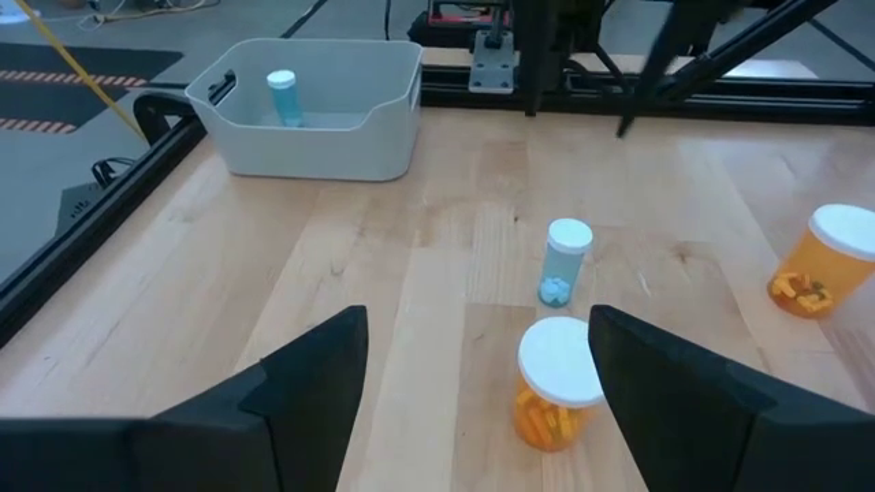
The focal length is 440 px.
In a Cartesian frame with y pointing up over the image, would subtracting the y of the pale blue bottle located at (x=569, y=238) from the y of the white cap located at (x=557, y=366) give a negative or positive number?
(A) negative
(B) positive
A
Scanning the photo bottom row first and moving up, which gets encountered later, the white cap located at (x=557, y=366) or the pale blue bottle located at (x=569, y=238)?
(A) the white cap
(B) the pale blue bottle
B
